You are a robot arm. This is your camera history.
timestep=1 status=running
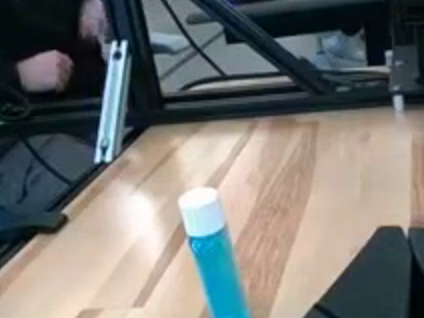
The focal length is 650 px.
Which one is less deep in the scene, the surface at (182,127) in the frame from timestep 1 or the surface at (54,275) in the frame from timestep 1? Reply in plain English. The surface at (54,275) in the frame from timestep 1 is nearer the lens.
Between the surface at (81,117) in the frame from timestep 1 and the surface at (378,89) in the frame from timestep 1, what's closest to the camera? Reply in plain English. The surface at (378,89) in the frame from timestep 1, I think.
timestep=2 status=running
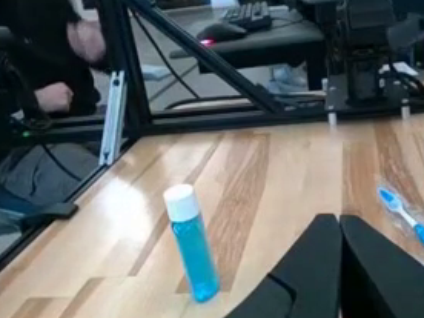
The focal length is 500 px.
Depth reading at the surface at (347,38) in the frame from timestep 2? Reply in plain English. 668 millimetres from the camera.
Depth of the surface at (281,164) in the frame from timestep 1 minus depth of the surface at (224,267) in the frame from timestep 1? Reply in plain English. About 248 millimetres further away.
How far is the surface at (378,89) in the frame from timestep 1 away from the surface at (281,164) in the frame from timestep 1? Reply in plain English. Approximately 183 millimetres.
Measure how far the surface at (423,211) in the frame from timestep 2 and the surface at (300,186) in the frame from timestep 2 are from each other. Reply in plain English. roughly 143 millimetres
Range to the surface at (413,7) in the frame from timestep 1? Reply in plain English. That's 679 millimetres.
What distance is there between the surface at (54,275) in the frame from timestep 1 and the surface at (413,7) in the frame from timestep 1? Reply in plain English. That's roughly 445 millimetres.
